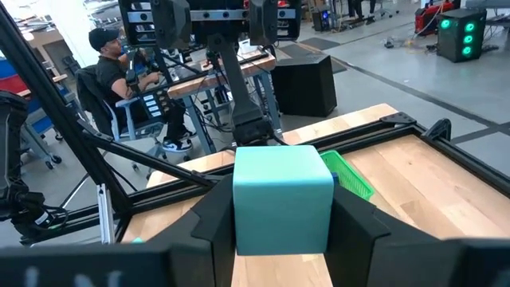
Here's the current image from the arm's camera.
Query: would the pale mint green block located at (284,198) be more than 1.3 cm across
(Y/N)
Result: Y
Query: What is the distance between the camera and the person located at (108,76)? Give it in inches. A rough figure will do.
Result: approximately 74 in
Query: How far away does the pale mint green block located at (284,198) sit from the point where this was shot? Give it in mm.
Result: approximately 79 mm
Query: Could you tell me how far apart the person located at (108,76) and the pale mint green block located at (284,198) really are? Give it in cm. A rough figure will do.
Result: approximately 216 cm
